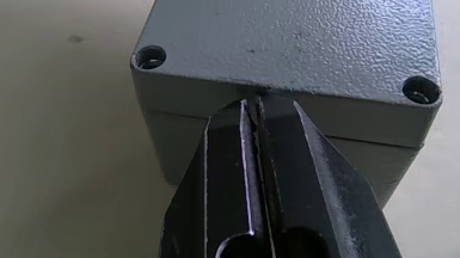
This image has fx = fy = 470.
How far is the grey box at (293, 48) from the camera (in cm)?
10.3
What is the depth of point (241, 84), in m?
0.099
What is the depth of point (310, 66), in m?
0.100
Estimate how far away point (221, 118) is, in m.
0.097
